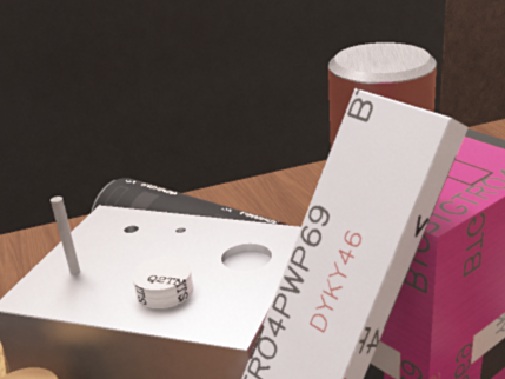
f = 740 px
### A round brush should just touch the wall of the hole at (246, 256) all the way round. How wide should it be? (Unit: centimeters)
2.5 centimetres.

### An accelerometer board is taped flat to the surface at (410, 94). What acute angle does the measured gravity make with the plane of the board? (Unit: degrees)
0°.

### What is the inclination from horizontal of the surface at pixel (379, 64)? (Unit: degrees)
0°.

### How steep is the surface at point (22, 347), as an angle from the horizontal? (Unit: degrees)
90°.

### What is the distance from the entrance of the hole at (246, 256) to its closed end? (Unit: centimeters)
0.5 centimetres.

